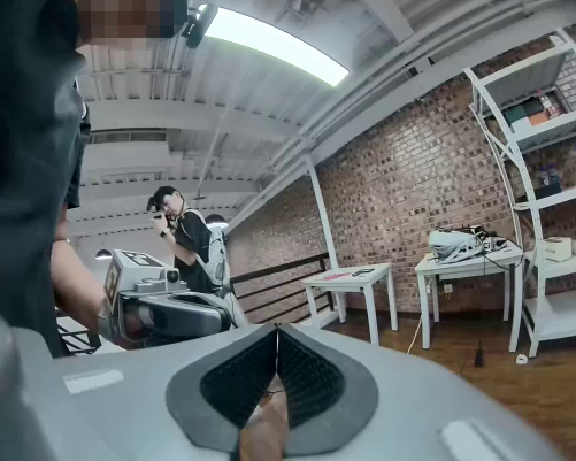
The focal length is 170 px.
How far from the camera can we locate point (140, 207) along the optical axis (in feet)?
11.097

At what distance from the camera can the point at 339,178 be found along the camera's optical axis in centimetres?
227.3

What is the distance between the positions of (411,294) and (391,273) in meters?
0.430

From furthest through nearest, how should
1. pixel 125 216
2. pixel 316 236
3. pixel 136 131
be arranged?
pixel 125 216 → pixel 316 236 → pixel 136 131

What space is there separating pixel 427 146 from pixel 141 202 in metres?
5.021

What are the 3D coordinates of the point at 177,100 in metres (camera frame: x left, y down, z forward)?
(1.119, -1.366, 1.391)

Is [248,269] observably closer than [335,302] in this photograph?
No

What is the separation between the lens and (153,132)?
1.520 meters

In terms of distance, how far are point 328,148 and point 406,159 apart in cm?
108.0

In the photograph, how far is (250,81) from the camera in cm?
146.2

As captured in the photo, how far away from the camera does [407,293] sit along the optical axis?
1661 millimetres

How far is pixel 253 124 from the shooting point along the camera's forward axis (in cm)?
185.4

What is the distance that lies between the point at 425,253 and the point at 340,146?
164.9 centimetres

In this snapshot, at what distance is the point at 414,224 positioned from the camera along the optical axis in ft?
5.232

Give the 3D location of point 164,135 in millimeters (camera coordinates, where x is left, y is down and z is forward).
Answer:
(1375, -1105, 1596)

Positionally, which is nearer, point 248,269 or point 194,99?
point 194,99

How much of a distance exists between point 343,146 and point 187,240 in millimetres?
2154

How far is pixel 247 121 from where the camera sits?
5.957 feet

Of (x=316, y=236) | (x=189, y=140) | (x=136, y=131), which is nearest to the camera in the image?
(x=136, y=131)

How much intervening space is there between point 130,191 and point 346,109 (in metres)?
3.444

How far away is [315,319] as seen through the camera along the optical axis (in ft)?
6.050

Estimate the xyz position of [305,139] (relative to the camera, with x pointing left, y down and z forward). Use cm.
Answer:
(-22.9, -119.0, 215.3)

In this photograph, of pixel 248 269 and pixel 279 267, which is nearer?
pixel 279 267
